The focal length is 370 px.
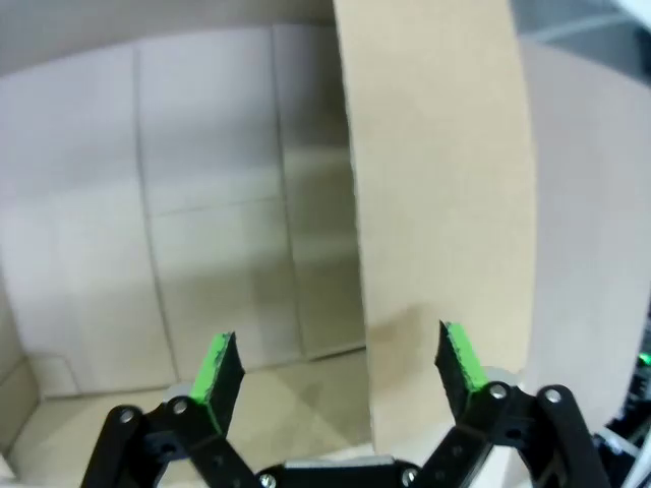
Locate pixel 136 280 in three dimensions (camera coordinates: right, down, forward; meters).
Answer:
(-0.131, 0.019, 0.235)

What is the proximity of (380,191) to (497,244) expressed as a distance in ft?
0.26

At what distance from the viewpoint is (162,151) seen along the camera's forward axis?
226mm

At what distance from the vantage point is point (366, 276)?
5.83 inches

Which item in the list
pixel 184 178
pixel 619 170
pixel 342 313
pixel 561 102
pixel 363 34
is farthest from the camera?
pixel 619 170

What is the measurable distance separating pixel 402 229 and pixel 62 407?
272 mm

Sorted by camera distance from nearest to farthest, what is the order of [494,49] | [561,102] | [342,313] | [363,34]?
1. [363,34]
2. [494,49]
3. [342,313]
4. [561,102]

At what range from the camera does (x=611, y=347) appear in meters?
0.43

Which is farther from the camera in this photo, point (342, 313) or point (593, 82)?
point (593, 82)

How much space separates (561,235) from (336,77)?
293 millimetres

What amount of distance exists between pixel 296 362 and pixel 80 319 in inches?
6.56

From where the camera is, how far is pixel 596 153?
1.163ft

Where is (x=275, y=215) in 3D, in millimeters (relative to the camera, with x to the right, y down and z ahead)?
(-35, -26, 254)

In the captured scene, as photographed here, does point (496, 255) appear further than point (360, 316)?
No

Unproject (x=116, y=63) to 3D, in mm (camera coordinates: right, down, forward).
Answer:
(-145, -130, 205)

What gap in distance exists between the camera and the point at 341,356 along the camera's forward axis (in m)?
0.28

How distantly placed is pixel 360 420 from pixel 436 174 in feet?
0.48

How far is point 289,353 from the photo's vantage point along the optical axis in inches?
10.74

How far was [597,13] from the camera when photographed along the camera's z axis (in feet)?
1.11

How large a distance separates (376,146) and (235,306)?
0.536ft

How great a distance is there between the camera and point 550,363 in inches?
15.10

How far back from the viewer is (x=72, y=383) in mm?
229

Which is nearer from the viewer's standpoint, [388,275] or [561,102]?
[388,275]
